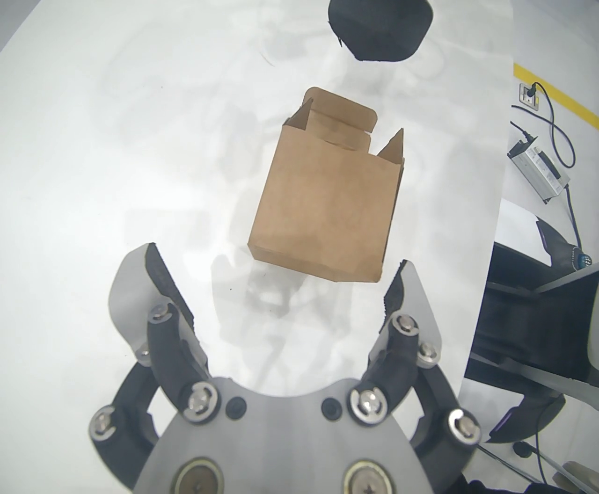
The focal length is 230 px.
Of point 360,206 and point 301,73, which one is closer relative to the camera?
point 360,206

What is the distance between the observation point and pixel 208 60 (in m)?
0.225

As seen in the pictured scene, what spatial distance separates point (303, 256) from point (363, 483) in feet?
0.321

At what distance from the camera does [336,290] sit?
21.2 cm

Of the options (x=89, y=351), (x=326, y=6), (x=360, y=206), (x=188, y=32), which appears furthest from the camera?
(x=326, y=6)

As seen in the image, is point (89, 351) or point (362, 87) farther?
point (362, 87)

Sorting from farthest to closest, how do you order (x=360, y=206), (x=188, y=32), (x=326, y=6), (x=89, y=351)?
(x=326, y=6), (x=188, y=32), (x=89, y=351), (x=360, y=206)

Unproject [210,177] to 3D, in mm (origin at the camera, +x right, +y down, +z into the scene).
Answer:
(-72, -69, 211)

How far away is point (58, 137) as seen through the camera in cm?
19.9

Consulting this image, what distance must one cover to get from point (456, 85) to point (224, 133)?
28.9 centimetres

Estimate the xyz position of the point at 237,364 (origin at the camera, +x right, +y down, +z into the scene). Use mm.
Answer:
(-42, 99, 193)

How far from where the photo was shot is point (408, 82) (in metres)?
0.250

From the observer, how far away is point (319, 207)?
0.135 metres

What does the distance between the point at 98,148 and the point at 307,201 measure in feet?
0.701

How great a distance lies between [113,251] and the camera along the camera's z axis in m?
0.194

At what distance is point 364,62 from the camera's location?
0.807 feet

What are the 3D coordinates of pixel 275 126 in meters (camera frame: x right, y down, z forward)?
(-0.010, -0.127, 0.225)

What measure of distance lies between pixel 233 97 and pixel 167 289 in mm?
218

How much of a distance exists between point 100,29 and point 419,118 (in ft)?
1.210

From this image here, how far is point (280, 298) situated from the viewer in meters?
0.205

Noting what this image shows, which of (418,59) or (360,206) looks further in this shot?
(418,59)

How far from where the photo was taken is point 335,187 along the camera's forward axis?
0.138 metres

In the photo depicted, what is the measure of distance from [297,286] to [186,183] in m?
0.142
